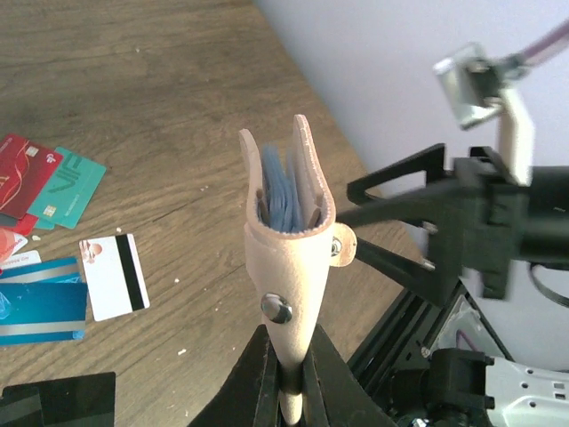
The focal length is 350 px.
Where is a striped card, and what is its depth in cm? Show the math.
Position in the image: (114, 277)
Edges: (104, 237), (122, 314)
Size in the image = √((122 − 104)² + (314 − 237)²) = 79 px
Actual size ≈ 8.5 cm
Distance = focal length × actual size / size in the image = 350 × 8.5 / 79 = 37.7 cm
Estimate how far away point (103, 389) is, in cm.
32.4
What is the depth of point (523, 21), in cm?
49.7
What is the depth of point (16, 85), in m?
0.384
